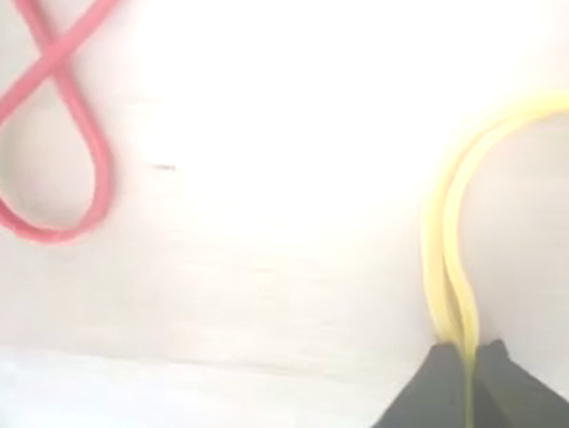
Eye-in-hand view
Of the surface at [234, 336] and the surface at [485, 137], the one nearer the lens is the surface at [485, 137].
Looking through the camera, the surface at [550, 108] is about 8.2cm away.
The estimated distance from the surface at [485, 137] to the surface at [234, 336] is 5.3cm.
